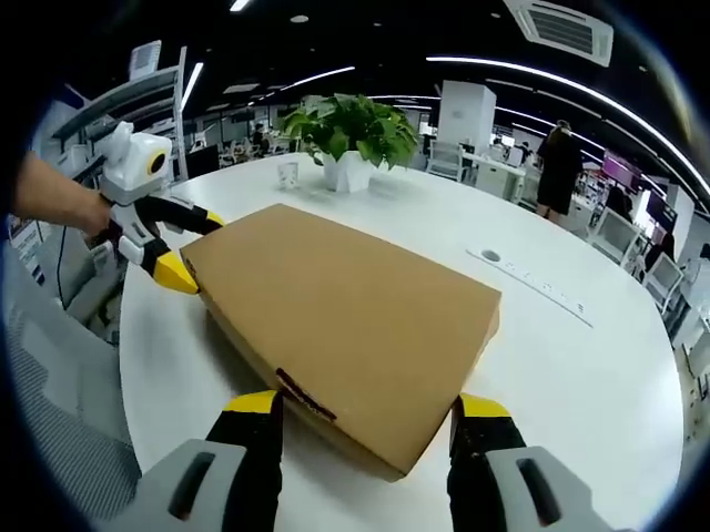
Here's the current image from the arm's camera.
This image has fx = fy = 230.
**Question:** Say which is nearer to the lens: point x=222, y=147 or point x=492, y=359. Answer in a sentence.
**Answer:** Of the two, point x=222, y=147 and point x=492, y=359, the one nearest the camera is point x=492, y=359.

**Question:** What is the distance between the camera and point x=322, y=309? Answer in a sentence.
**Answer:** The distance from the camera to point x=322, y=309 is 13.9 centimeters.

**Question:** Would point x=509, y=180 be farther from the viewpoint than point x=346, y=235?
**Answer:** Yes

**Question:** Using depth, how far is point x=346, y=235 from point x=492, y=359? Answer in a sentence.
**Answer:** The 3D distance between point x=346, y=235 and point x=492, y=359 comes to 20.4 centimeters.

